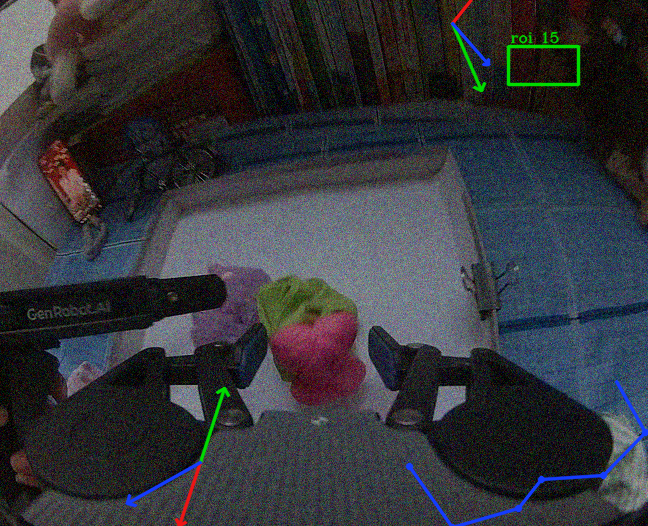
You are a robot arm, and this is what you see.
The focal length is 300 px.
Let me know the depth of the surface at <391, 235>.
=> 24.3 cm.
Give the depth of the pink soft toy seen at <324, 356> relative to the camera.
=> 12.5 cm.
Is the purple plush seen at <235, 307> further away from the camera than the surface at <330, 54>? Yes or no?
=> No.
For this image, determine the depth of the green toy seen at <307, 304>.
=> 14.3 cm.
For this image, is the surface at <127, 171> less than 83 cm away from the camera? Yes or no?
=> Yes.
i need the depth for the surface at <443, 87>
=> 33.4 cm.
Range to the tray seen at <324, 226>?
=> 26.5 cm.
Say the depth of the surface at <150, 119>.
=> 35.7 cm.
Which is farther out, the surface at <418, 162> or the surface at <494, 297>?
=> The surface at <418, 162>.
